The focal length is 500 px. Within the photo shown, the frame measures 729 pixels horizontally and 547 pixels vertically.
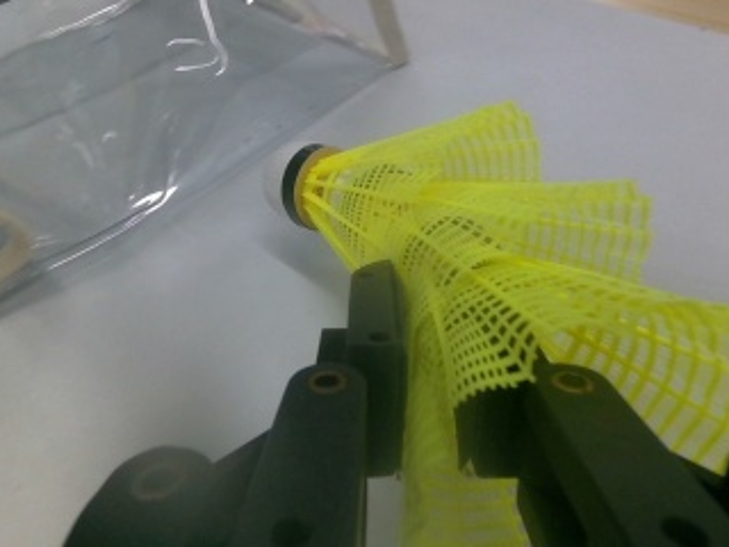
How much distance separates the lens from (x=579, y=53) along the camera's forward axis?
22.8 centimetres

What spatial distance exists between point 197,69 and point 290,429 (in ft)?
0.820

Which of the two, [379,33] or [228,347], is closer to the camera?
[228,347]

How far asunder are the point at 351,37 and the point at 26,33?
219 millimetres

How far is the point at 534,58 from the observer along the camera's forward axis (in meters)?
0.231

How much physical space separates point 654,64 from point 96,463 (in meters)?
0.261

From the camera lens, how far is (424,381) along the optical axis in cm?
8.1

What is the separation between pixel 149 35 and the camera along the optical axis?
292 mm

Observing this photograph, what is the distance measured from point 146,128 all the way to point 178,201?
0.059 metres

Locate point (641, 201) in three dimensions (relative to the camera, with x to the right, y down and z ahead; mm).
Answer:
(95, -25, 167)

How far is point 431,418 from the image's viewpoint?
7.8 cm

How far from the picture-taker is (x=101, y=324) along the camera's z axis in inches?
6.53

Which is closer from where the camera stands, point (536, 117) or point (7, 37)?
point (536, 117)

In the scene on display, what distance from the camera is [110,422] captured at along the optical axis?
14.4cm

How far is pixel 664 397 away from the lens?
3.97 inches

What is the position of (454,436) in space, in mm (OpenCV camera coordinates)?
(14, 25, 75)

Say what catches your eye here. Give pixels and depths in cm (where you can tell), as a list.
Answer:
- bag (99, 126): 23.9 cm
- shuttlecock (509, 229)

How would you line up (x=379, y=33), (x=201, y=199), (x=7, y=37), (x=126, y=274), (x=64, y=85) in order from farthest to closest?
1. (x=7, y=37)
2. (x=64, y=85)
3. (x=379, y=33)
4. (x=201, y=199)
5. (x=126, y=274)
